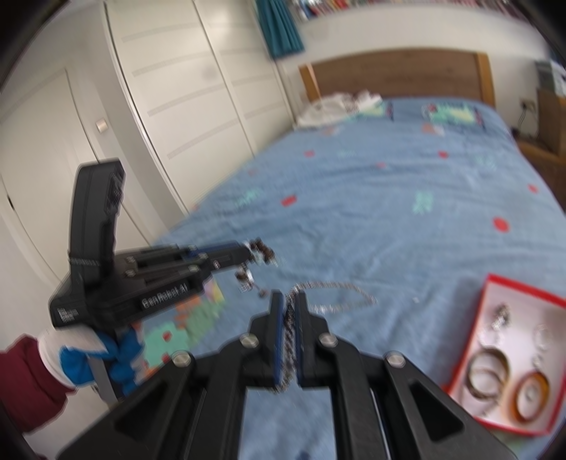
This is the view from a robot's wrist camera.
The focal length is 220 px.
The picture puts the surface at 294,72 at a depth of 61.8 inches.
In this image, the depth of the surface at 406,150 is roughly 25.5 inches.
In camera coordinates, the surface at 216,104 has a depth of 48.3 inches.
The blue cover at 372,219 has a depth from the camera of 16.9 inches.
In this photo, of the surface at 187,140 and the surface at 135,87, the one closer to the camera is the surface at 135,87.
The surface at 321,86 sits 58.9 inches from the camera.
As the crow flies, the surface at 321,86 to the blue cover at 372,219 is 65.5 inches.
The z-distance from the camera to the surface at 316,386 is 2.4 inches.
